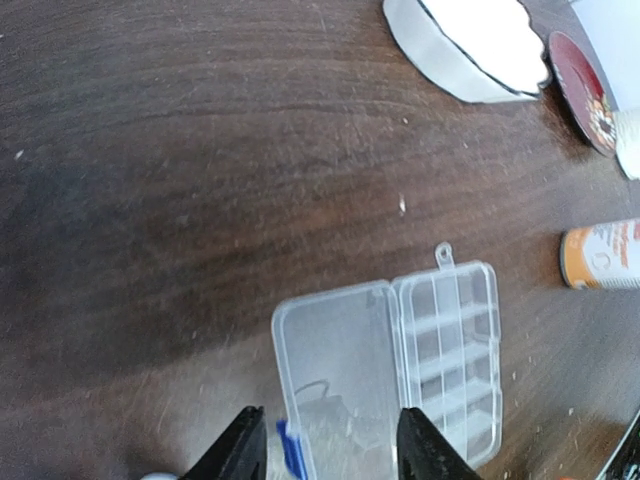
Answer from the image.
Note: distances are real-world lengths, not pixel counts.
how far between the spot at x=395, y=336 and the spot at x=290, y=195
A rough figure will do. ~9 cm
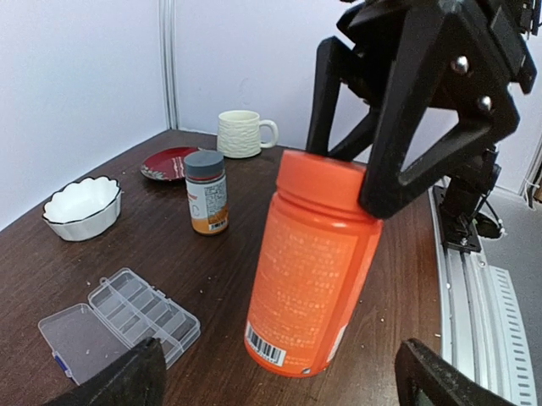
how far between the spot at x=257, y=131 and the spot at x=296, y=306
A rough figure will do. ~53 cm
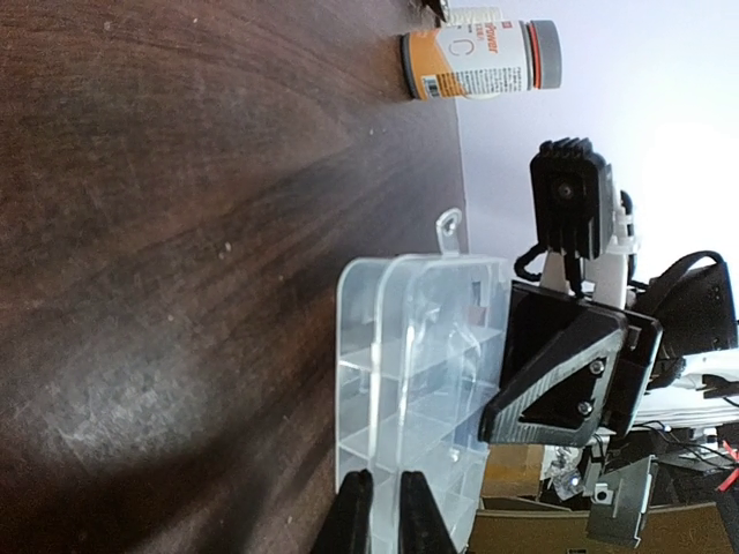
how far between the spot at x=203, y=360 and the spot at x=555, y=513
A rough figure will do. ~340 cm
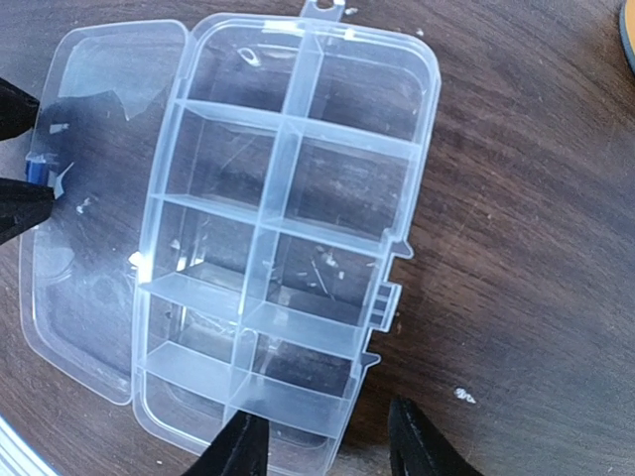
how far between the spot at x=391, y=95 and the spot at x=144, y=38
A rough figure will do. ~9 cm
